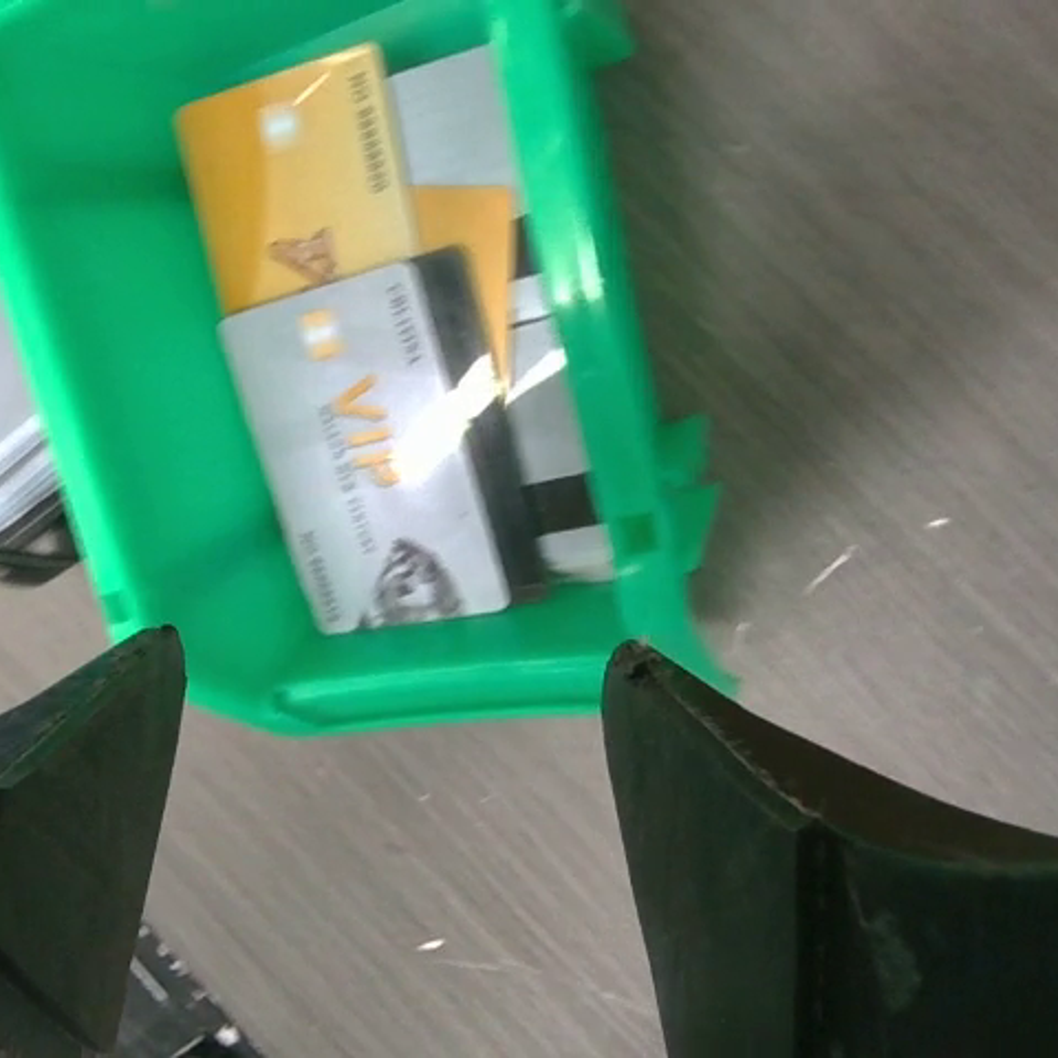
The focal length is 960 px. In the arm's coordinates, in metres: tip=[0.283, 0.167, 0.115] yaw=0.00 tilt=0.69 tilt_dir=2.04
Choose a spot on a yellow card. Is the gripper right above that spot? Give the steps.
Yellow card: pixel (292, 137)
Going straight down, the gripper lands at: (517, 527)
Error right in the picture: about -0.055 m
Error up in the picture: about 0.088 m
Picture right, in the arm's axes = (cos(yaw), sin(yaw)) = (cos(0.00), sin(0.00)) = (1.000, 0.000)
Picture up, in the arm's axes = (-sin(yaw), cos(yaw)) = (0.000, 1.000)
Move = error right * picture right + error up * picture up = -0.055 * (1.000, 0.000) + 0.088 * (0.000, 1.000) = (-0.055, 0.088) m
Goal = tip + move = (0.283, 0.167) + (-0.055, 0.088) = (0.228, 0.255) m
Distance to move = sqrt((-0.055)^2 + 0.088^2) = 0.104 m
Lined up (within 0.02 m)? 0.104 >= 0.02, so no
